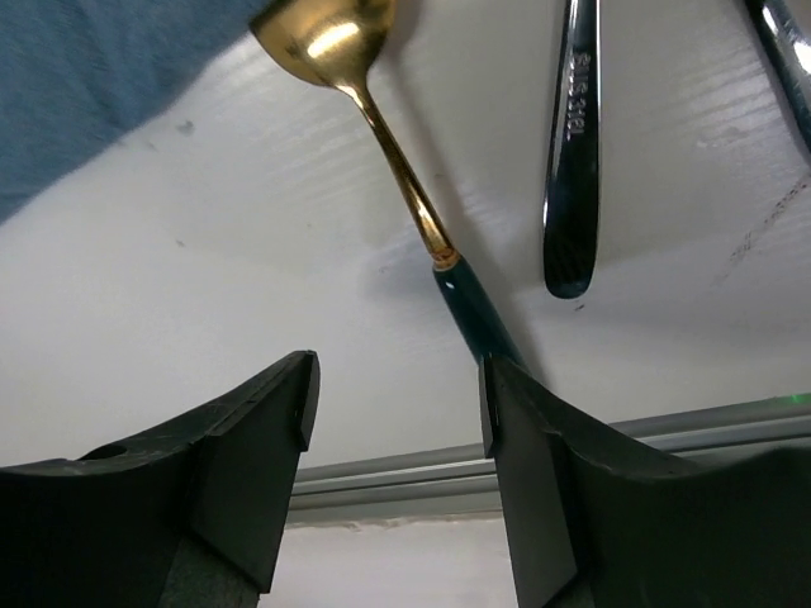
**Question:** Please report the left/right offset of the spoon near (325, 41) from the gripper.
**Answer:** Left by 1.6 cm.

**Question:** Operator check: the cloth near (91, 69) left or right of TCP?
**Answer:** Left.

